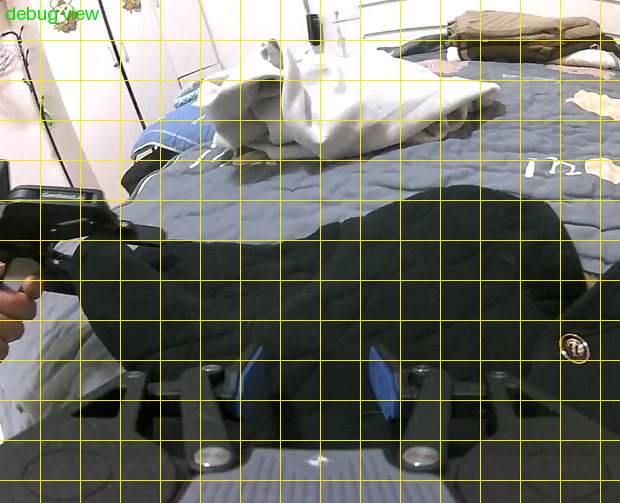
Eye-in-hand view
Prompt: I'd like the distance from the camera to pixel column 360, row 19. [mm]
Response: approx. 1473 millimeters

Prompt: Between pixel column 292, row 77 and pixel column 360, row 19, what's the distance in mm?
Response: approx. 1423 millimeters

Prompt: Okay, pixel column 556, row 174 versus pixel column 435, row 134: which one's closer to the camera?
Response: pixel column 556, row 174

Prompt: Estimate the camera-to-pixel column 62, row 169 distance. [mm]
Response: approx. 1650 millimeters

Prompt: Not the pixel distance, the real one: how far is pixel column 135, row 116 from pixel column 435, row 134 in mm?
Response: approx. 1713 millimeters

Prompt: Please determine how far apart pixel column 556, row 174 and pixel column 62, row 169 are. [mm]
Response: approx. 2177 millimeters

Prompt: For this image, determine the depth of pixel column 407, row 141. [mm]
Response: approx. 469 millimeters

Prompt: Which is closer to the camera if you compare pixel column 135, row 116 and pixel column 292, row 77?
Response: pixel column 292, row 77

